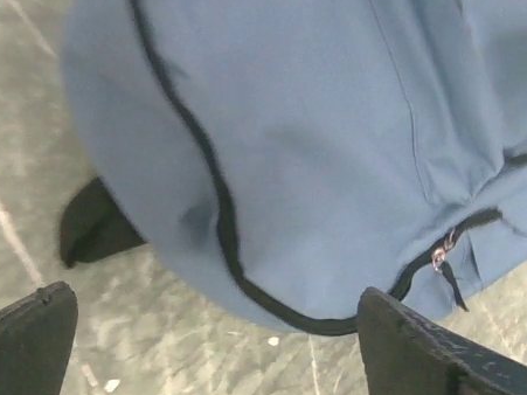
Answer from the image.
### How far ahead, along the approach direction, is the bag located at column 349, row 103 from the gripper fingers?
14.6 centimetres.

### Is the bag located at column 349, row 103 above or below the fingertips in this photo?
Above.

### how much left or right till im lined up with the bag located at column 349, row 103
6.6 centimetres to the right.

